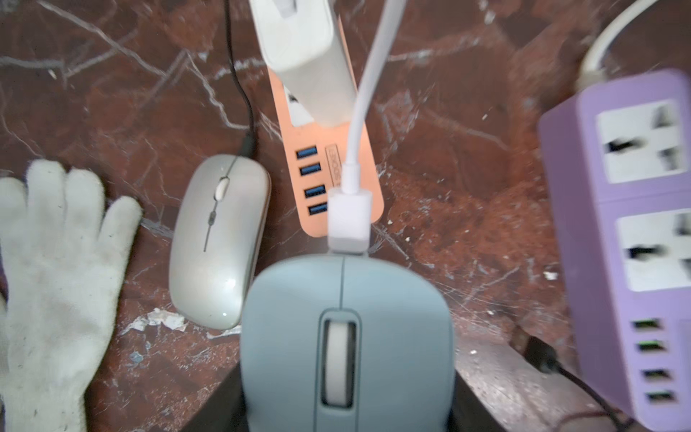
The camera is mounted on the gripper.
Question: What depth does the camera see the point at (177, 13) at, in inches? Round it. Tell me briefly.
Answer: 7 inches.

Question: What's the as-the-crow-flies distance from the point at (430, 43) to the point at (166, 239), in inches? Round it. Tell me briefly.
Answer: Roughly 9 inches in a straight line.

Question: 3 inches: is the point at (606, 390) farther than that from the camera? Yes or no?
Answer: Yes.

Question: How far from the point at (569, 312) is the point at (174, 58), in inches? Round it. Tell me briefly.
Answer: About 13 inches, straight-line.

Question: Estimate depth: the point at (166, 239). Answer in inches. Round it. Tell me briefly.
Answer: 7 inches, roughly.

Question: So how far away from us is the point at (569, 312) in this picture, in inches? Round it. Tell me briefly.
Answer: It's 6 inches away.

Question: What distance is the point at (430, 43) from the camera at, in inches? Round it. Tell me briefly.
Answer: Its depth is about 6 inches.

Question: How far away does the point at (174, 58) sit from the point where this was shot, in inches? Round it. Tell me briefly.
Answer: Roughly 7 inches from the viewpoint.

